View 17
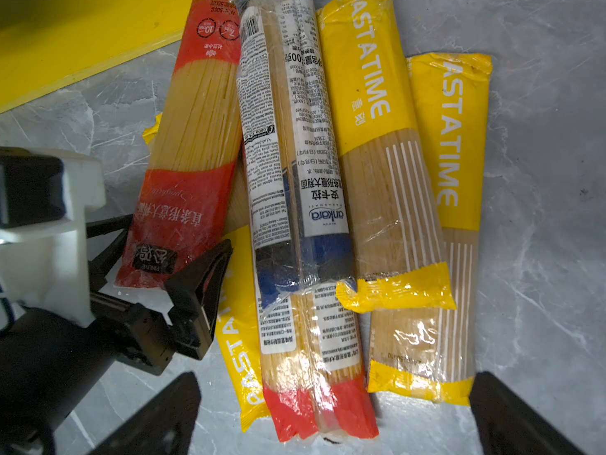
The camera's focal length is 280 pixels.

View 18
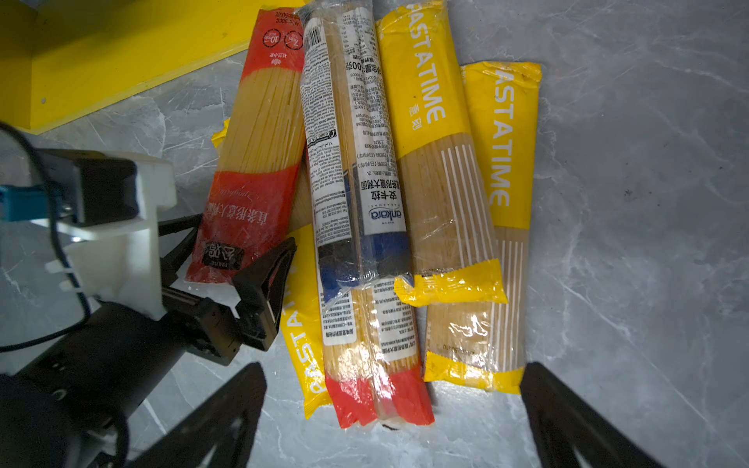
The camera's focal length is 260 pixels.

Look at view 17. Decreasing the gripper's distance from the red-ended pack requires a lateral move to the left.
